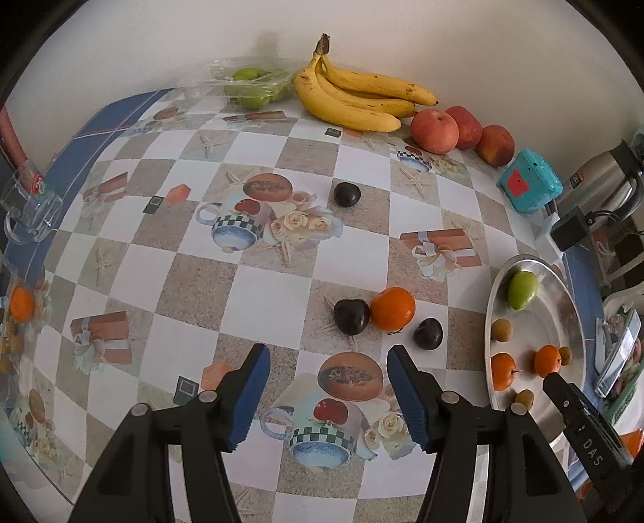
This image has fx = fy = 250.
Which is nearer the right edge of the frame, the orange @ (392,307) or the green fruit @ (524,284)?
the green fruit
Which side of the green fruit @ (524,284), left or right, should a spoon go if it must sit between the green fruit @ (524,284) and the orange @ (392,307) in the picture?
left
